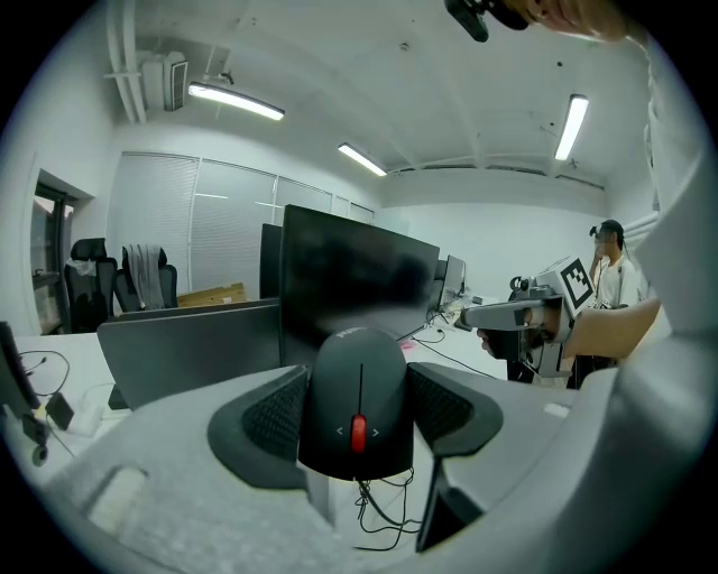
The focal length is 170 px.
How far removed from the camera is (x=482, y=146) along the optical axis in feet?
7.451

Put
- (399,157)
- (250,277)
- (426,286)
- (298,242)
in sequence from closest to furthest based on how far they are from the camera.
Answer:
(298,242), (426,286), (250,277), (399,157)

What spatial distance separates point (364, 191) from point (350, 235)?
4.371m

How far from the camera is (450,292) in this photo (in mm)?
1182

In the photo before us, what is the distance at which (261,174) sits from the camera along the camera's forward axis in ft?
7.386

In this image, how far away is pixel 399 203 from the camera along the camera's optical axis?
433.9 centimetres

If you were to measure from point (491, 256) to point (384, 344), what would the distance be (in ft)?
13.338

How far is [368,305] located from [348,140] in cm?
423.9

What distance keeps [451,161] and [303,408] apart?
5.001m

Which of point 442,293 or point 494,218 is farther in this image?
point 494,218

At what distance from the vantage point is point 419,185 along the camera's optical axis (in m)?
3.984

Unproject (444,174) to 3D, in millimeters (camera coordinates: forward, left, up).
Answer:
(3549, -2180, 2773)

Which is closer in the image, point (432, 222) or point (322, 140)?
point (322, 140)

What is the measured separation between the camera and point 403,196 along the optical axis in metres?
4.287

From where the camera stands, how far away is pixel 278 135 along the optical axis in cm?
218.3

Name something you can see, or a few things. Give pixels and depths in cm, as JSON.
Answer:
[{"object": "mouse", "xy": [359, 396], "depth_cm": 6.9}]

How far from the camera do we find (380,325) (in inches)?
18.54

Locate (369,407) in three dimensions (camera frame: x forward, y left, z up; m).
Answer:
(0.067, -0.005, -0.057)
